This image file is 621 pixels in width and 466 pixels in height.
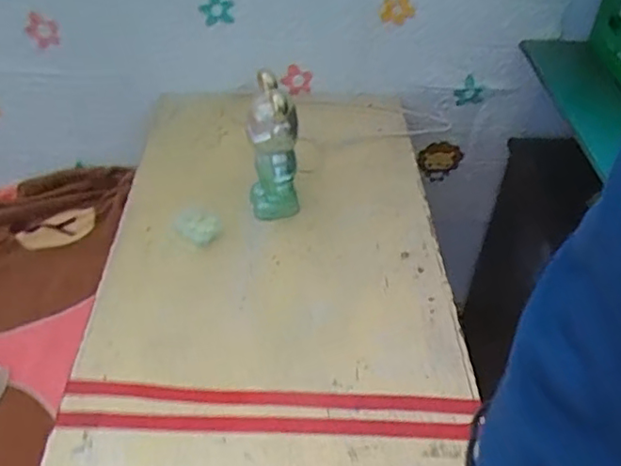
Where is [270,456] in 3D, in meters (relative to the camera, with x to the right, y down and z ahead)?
(-0.035, 0.197, 0.532)

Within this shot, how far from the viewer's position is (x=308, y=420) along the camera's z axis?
22.10 inches

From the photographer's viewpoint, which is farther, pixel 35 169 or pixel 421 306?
pixel 35 169

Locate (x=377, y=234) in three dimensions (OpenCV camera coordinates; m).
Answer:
(0.084, 0.002, 0.756)

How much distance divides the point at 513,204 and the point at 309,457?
694mm

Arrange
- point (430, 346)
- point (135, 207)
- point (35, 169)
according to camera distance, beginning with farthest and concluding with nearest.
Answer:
point (35, 169) > point (135, 207) > point (430, 346)

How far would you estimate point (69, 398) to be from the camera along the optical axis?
0.570m

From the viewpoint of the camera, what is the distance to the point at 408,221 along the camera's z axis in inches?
31.02

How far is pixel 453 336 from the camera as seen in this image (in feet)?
2.083

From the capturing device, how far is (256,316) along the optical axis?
65.7 cm

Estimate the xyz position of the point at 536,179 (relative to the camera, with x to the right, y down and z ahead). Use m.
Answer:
(0.386, -0.091, 1.030)

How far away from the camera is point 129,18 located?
0.824m

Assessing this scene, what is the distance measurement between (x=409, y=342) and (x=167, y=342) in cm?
25.2

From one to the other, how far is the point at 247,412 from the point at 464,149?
71.7cm

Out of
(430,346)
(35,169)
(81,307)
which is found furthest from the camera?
(35,169)

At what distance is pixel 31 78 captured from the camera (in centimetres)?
96.9

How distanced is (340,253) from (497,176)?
545 mm

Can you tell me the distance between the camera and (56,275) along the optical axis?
3.429 ft

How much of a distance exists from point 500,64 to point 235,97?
443mm

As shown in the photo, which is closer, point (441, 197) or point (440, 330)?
point (440, 330)

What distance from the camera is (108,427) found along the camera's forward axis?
54.9 cm

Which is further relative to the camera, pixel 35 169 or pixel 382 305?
pixel 35 169

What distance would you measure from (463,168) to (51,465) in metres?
0.862
